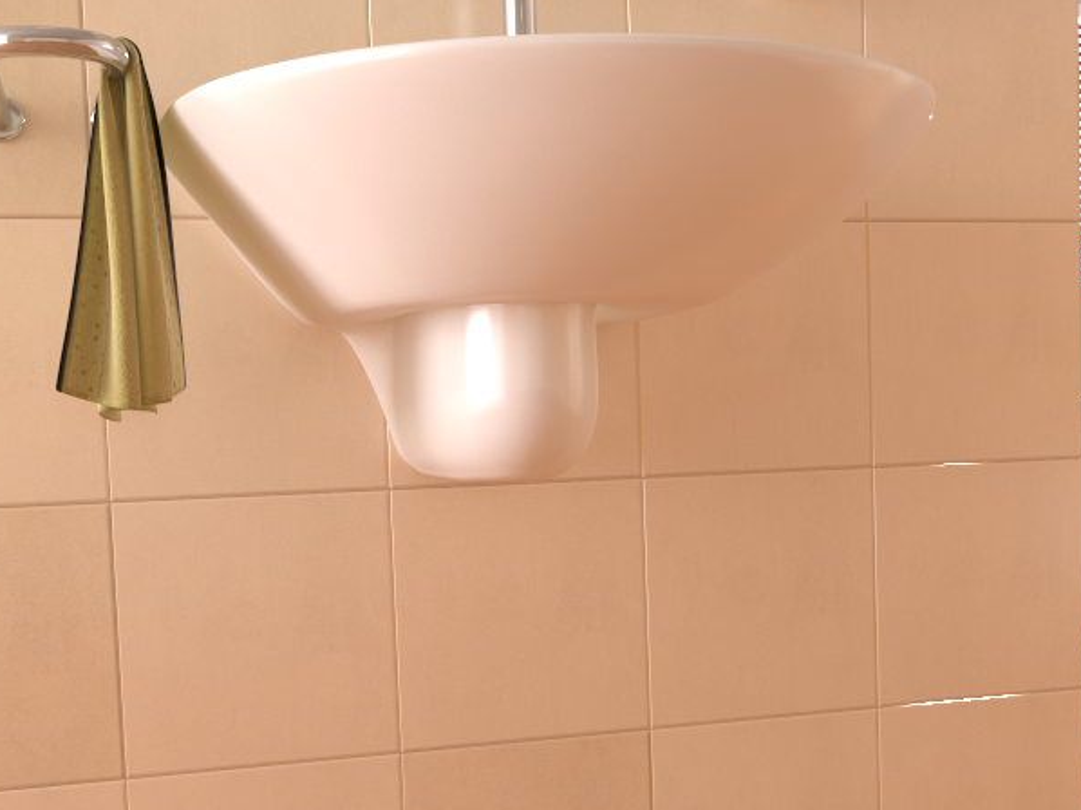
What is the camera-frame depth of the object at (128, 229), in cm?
135.7
